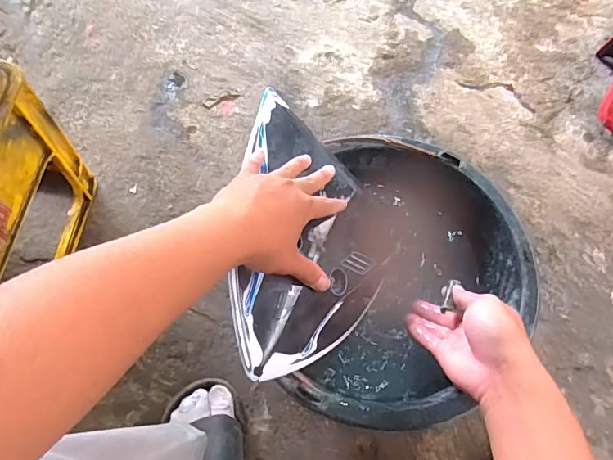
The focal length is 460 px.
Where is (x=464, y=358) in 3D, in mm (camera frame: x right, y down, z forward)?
(146, 118, 423)

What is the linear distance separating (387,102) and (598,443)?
67.3cm

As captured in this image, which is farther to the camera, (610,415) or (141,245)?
(610,415)

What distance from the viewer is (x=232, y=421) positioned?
621 millimetres

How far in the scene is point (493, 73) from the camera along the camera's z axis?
3.124 ft

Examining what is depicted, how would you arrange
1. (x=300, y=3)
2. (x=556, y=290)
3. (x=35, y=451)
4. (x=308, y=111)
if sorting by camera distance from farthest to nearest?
(x=300, y=3)
(x=308, y=111)
(x=556, y=290)
(x=35, y=451)

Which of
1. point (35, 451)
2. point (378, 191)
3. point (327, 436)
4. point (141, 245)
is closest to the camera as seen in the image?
point (35, 451)

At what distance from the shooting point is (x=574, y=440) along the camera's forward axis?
1.077ft

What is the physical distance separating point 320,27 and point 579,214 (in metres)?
0.642

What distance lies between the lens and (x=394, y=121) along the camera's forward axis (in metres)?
0.898

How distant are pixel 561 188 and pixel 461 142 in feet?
0.646

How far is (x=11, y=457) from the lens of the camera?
19.0cm

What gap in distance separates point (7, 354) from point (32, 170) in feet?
1.758

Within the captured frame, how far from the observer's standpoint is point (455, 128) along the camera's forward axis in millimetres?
894

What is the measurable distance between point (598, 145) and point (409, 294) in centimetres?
57.8

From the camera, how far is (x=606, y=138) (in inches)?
34.87

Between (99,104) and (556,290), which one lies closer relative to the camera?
(556,290)

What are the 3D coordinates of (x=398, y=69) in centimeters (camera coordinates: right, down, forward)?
(19.1, -33.6, 95.6)

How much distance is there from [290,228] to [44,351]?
24.4 cm

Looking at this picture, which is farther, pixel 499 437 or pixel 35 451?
pixel 499 437

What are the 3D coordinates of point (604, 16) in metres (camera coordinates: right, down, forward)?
(0.666, -0.477, 1.025)

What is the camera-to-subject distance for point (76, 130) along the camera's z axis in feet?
2.878

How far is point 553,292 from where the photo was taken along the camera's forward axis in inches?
30.01
